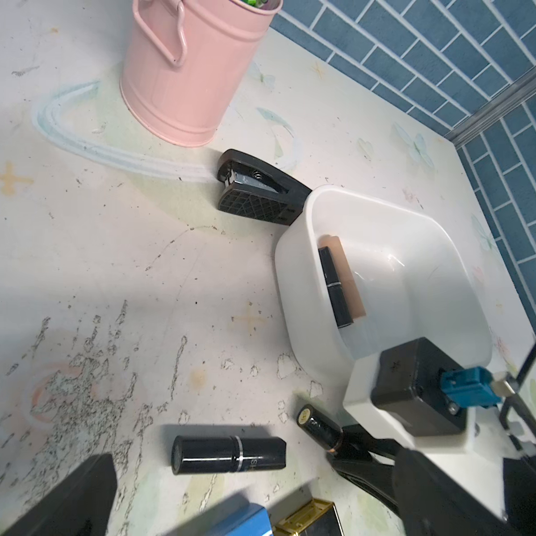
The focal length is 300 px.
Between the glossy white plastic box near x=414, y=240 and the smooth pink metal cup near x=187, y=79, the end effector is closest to the smooth pink metal cup.
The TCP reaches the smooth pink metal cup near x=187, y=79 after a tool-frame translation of 0.048 m left, 0.116 m up and 0.200 m forward.
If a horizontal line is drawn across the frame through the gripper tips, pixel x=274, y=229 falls above it.
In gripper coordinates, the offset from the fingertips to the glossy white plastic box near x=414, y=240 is 0.195 m right, 0.029 m down and 0.284 m forward.
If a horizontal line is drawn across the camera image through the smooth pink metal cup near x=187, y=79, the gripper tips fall below it.
